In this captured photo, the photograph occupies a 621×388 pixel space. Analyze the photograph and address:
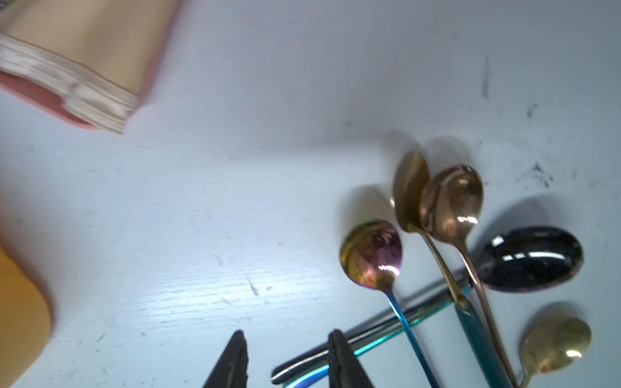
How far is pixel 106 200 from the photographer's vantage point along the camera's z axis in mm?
163

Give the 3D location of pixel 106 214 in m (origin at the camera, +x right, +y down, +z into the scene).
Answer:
(-0.135, 0.013, 0.165)

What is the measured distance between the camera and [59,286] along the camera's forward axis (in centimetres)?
17.2

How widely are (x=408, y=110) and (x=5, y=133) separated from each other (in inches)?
9.81

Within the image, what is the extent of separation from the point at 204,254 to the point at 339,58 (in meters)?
0.143

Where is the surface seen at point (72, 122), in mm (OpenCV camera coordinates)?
(-139, -39, 143)

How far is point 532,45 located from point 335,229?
149mm

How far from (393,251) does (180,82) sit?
6.24 inches

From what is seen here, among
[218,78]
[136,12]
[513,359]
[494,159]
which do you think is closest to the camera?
[136,12]

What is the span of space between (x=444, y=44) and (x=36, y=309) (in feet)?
0.977

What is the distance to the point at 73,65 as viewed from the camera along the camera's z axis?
12.8 cm

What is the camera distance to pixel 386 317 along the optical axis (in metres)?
0.196

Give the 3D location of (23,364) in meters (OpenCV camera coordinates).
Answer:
(-0.180, 0.100, 0.151)

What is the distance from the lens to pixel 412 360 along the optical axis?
204 millimetres

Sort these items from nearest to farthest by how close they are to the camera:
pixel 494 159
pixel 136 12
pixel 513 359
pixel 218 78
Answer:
pixel 136 12 → pixel 218 78 → pixel 494 159 → pixel 513 359

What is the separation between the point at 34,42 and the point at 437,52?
0.230 meters

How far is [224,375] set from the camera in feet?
0.256

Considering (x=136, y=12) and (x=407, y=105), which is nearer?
(x=136, y=12)

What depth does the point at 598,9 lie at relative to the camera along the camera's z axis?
16.6 cm

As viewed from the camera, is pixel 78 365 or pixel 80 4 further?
pixel 78 365

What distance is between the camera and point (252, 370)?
0.197 metres

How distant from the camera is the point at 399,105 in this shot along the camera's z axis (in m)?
0.168
